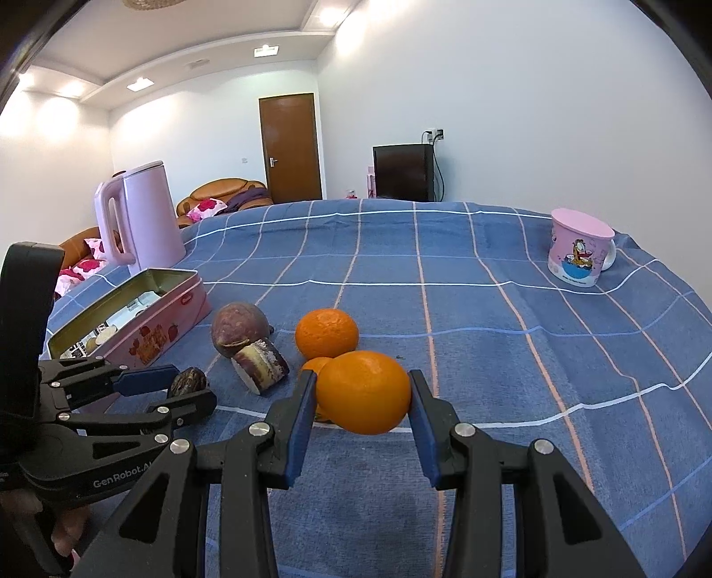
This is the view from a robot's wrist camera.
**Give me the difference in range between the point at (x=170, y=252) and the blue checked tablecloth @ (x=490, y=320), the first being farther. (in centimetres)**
My estimate is 20.9 cm.

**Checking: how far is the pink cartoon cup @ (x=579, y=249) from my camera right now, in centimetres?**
25.9 cm or so.

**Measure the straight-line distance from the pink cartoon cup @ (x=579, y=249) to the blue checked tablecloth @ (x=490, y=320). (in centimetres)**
Somewhere around 18.6 cm.

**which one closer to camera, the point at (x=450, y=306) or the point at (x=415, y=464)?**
The nearer one is the point at (x=415, y=464).

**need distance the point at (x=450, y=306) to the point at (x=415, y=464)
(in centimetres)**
Just about 16.5 cm.

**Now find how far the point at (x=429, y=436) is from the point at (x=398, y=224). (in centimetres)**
Around 37.6 cm, point to point.

